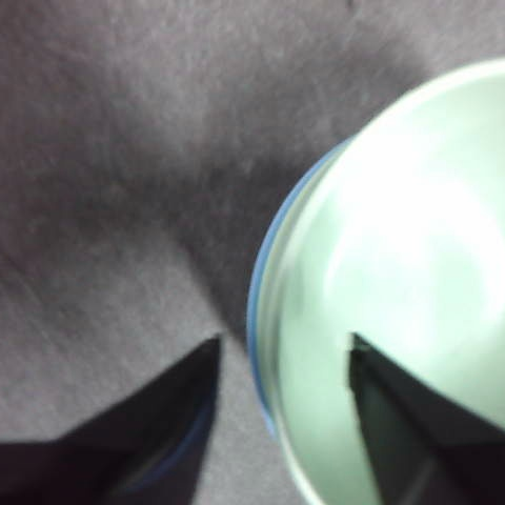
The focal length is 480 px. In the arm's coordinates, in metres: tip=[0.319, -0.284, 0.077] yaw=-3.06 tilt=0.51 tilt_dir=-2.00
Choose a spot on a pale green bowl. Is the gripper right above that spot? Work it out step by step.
Pale green bowl: pixel (451, 237)
Spot straight below the gripper: (272, 343)
Offset right in the picture ≈ 0.079 m
Offset up in the picture ≈ 0.038 m
Picture right, in the arm's axes = (cos(yaw), sin(yaw)) = (cos(-3.06), sin(-3.06)) = (-0.997, -0.082)
Picture up, in the arm's axes = (-sin(yaw), cos(yaw)) = (0.082, -0.997)
Move = offset right * picture right + offset up * picture up = 0.079 * (-0.997, -0.082) + 0.038 * (0.082, -0.997) = (-0.076, -0.044) m
New position = tip + move = (0.319, -0.284) + (-0.076, -0.044) = (0.243, -0.328) m
Length of the move = sqrt((-0.076)^2 + (-0.044)^2) = 0.088 m
Lined up (within 0.02 m)? 0.088 >= 0.02, so no
